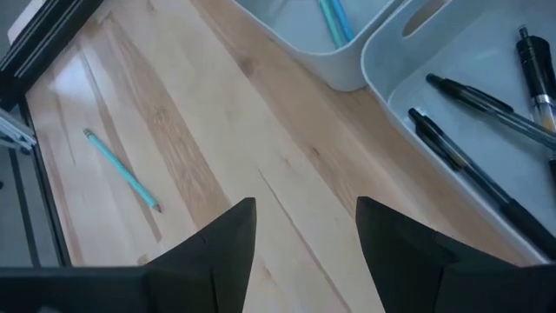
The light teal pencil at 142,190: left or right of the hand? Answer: Left
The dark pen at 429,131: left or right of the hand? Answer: Right
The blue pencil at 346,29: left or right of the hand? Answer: Right
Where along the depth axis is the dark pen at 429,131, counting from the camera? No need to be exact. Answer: 0.21 m
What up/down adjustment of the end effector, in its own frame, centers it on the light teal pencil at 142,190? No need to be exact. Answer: Down 0.09 m
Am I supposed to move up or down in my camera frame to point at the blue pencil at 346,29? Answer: Up
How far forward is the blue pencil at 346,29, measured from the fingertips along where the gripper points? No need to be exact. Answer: 0.18 m
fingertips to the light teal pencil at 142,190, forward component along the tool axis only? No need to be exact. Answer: 0.19 m
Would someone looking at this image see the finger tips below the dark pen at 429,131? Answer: Yes
